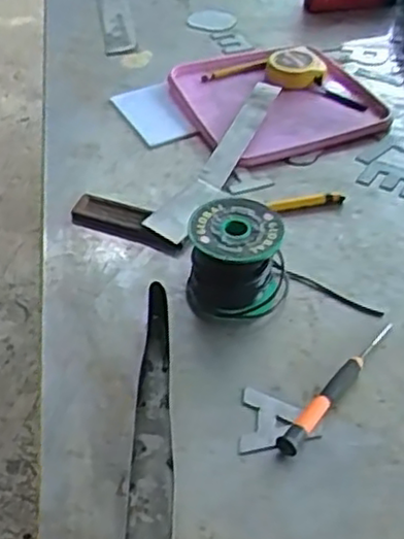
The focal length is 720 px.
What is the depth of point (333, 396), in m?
0.498
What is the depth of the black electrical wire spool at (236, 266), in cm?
55.6
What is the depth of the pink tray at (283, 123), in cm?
75.7
